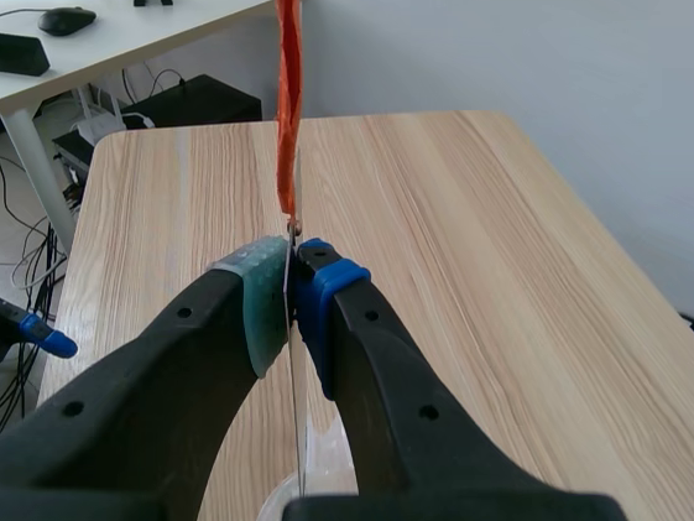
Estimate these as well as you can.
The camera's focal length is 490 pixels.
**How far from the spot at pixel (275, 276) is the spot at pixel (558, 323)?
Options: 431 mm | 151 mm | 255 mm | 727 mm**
431 mm

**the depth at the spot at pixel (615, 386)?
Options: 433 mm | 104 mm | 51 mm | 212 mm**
433 mm

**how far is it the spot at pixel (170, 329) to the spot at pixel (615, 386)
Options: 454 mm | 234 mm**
454 mm

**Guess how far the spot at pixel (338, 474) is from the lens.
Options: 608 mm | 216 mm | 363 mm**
363 mm

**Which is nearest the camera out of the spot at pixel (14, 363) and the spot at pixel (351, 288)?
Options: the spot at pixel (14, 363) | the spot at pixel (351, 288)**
the spot at pixel (351, 288)

